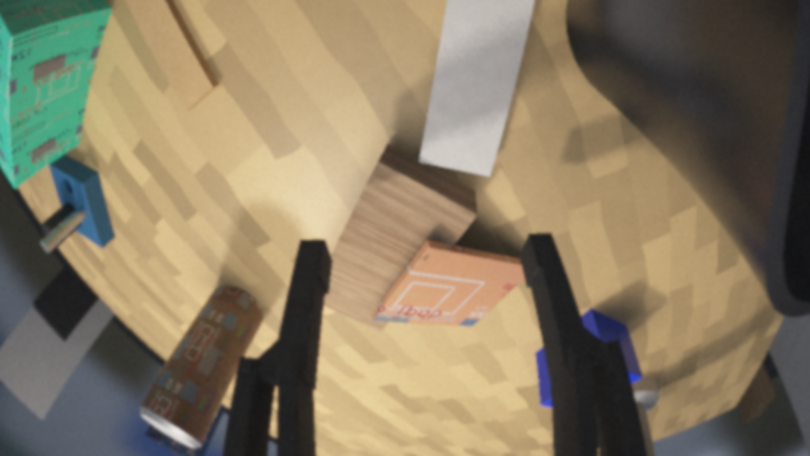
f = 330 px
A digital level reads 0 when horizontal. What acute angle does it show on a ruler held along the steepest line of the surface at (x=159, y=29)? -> 0°
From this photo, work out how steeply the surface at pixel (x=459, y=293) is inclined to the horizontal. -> 22°
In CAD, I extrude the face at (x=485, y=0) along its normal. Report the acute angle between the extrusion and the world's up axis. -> 0°
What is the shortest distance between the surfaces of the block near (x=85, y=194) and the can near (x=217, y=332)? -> 138 millimetres
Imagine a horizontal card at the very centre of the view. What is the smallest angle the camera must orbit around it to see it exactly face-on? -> 37°
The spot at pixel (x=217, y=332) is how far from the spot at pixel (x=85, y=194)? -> 179 millimetres
